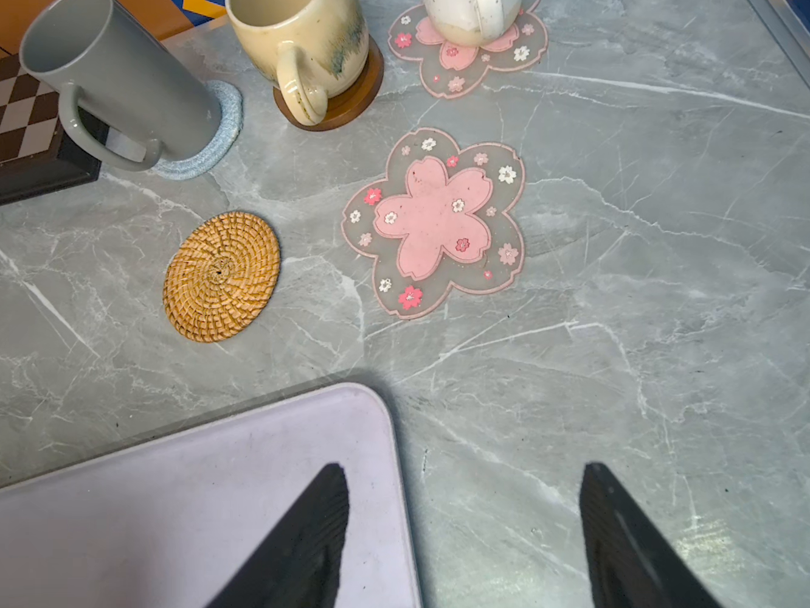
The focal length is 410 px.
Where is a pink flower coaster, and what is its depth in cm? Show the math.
Location: (429, 221)
Opposite edges: (351, 245), (522, 188)
Apparent size = √((522 - 351)² + (245 - 188)²) = 180 px
True size ≈ 14.6 cm
Distance = focal length · true size / apparent size = 410 · 14.6 / 180 = 33.3 cm
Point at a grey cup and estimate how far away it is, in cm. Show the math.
Location: (113, 74)
Opposite edges: (69, 134), (159, 42)
Apparent size = √((159 - 69)² + (134 - 42)²) = 129 px
True size ≈ 9.8 cm
Distance = focal length · true size / apparent size = 410 · 9.8 / 129 = 31.1 cm
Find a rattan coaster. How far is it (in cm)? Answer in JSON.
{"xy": [227, 262], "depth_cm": 35.0}
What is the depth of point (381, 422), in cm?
28.3
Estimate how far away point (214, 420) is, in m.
0.312
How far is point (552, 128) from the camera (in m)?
0.337
